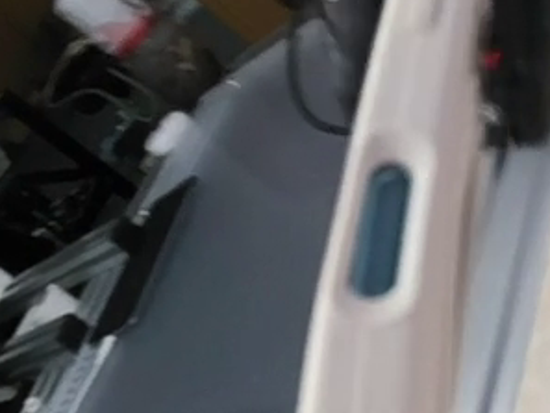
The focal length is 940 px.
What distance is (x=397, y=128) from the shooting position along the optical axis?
103mm

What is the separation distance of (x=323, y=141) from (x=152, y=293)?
0.646ft

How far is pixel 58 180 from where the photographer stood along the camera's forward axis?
11.844 ft

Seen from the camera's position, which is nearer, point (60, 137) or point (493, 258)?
point (493, 258)

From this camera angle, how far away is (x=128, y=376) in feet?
2.314

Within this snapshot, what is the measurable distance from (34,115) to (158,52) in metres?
2.634

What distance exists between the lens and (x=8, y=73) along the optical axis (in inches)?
192.94

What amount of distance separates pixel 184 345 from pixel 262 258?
0.272ft

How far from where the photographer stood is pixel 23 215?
324.7cm

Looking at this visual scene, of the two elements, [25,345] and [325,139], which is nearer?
[325,139]

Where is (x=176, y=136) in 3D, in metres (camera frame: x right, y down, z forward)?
(-0.104, -0.074, 0.996)

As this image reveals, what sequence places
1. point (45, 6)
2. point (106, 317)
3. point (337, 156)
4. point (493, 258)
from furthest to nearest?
point (45, 6) → point (106, 317) → point (337, 156) → point (493, 258)

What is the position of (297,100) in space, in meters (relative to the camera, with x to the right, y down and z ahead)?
(0.018, -0.088, 0.787)

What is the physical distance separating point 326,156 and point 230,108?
11.14 inches

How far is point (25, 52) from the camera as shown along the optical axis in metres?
4.974

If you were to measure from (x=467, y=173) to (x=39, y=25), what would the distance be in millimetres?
5224

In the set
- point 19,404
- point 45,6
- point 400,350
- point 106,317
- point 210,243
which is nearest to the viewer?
point 400,350

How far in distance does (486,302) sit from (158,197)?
21.72 inches

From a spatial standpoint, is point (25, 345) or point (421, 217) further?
point (25, 345)

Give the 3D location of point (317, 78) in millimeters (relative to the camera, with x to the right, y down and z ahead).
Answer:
(35, -107, 784)

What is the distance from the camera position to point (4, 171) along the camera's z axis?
292.5 cm

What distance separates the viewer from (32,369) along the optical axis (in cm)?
89.4

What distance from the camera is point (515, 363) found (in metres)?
0.381
